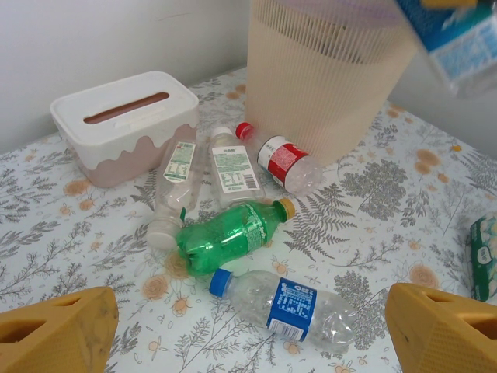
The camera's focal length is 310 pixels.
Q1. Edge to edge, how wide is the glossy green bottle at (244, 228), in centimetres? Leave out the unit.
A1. 5.8

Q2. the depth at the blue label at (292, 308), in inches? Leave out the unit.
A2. 12.2

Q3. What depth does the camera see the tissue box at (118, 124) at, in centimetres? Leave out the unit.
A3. 41.4

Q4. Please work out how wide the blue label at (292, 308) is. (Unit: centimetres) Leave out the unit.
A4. 4.1

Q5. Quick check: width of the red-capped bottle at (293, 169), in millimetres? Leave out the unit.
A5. 53

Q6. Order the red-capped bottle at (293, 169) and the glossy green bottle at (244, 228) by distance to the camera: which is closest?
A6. glossy green bottle

